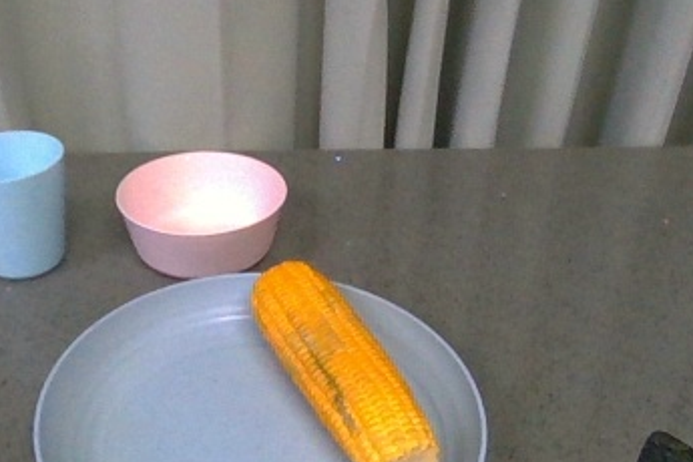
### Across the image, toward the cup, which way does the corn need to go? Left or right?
Left.

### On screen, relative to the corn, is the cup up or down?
Up.

